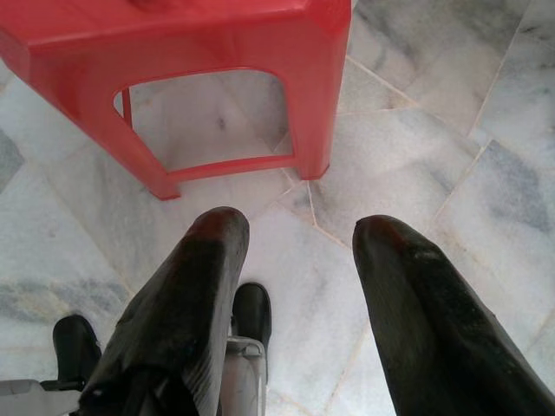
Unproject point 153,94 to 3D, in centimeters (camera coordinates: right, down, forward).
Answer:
(-24.6, -22.4, 69.8)

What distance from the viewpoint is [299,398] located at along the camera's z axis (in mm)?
627

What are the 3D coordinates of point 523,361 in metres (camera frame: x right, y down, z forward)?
(0.060, 0.037, 0.084)

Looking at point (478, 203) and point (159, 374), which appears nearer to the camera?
point (159, 374)

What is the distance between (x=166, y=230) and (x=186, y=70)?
0.44 meters

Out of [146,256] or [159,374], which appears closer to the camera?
[159,374]

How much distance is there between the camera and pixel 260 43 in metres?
0.26

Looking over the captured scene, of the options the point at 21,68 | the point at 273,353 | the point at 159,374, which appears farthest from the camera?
the point at 273,353

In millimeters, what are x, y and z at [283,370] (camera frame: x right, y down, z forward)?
(13, 296, 632)

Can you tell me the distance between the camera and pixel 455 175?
67.7 centimetres

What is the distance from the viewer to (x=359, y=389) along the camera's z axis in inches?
24.74

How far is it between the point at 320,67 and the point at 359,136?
39.5 centimetres

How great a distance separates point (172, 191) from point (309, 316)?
337mm

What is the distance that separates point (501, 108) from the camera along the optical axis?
2.275ft

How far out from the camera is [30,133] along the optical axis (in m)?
0.69

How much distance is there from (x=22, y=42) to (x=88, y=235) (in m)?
0.49

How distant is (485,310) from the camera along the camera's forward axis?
8.8 cm

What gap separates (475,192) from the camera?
674 millimetres

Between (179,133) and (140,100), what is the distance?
0.348 ft

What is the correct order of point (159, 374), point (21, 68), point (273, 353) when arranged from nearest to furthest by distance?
point (159, 374)
point (21, 68)
point (273, 353)

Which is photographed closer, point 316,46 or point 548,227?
point 316,46

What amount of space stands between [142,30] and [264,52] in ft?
0.29

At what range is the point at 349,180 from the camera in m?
0.67
